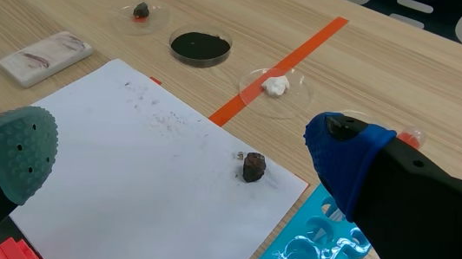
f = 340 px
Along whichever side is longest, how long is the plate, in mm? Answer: 100 mm
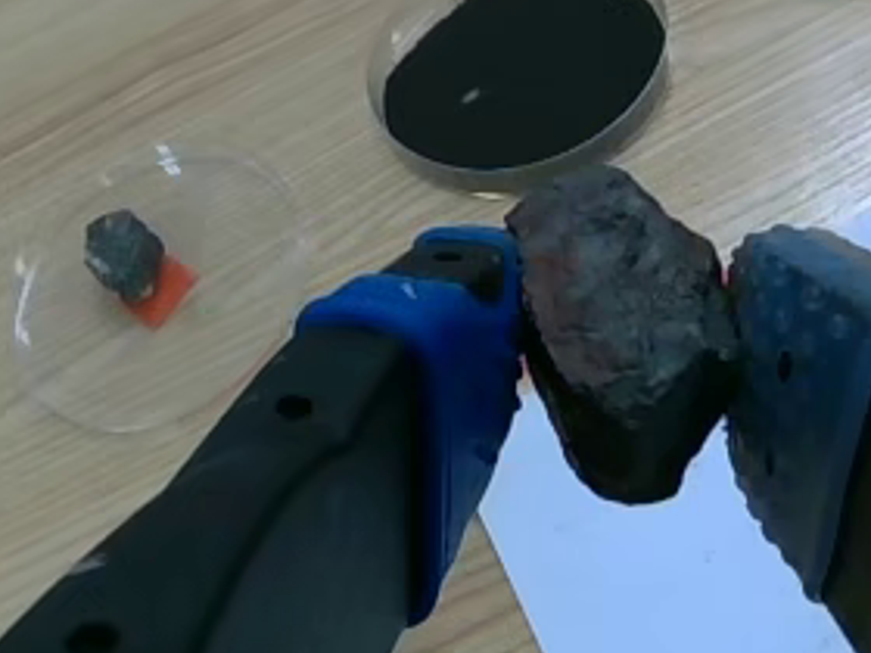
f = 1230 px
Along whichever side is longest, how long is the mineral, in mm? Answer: 34 mm
